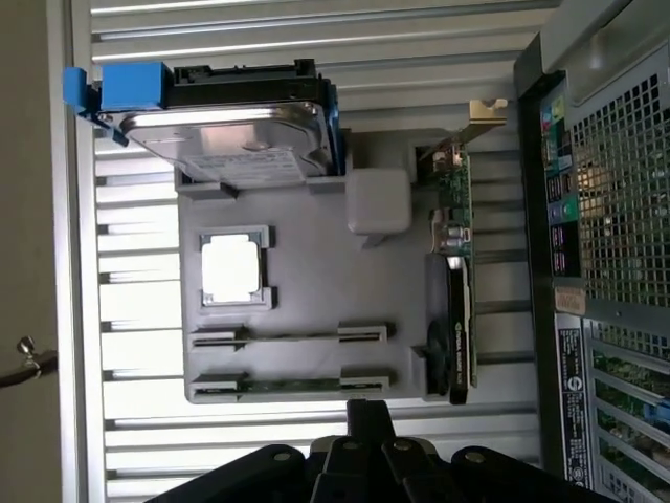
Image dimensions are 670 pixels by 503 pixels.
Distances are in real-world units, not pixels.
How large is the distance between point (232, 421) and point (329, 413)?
0.255 ft

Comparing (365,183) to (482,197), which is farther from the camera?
(482,197)

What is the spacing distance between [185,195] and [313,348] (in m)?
0.150

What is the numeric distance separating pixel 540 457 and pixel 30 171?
1.509 metres

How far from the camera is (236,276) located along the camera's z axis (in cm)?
31.0

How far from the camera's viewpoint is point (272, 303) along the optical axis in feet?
1.033

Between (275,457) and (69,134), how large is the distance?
35.4cm

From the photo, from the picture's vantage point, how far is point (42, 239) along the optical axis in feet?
4.097

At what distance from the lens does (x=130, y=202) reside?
1.110 ft

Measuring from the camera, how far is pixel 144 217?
337 millimetres

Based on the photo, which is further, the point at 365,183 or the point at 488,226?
the point at 488,226

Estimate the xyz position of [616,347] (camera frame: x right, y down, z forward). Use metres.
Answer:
(0.183, 0.059, 0.264)

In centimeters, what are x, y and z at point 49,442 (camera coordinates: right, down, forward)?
(-86.2, 56.5, 123.5)

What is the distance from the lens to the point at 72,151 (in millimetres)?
345

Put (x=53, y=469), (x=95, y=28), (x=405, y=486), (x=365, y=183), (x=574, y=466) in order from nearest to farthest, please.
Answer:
(x=405, y=486) → (x=365, y=183) → (x=574, y=466) → (x=95, y=28) → (x=53, y=469)

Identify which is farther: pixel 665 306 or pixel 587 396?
pixel 587 396

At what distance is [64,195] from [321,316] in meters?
0.236

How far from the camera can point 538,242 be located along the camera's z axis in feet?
1.004

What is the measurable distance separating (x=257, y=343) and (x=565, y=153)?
0.261 metres

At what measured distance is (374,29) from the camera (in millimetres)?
335

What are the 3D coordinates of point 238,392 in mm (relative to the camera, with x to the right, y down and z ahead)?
(-70, 99, 299)

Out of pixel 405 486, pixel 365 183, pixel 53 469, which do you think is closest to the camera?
pixel 405 486

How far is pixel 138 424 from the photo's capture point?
13.09 inches
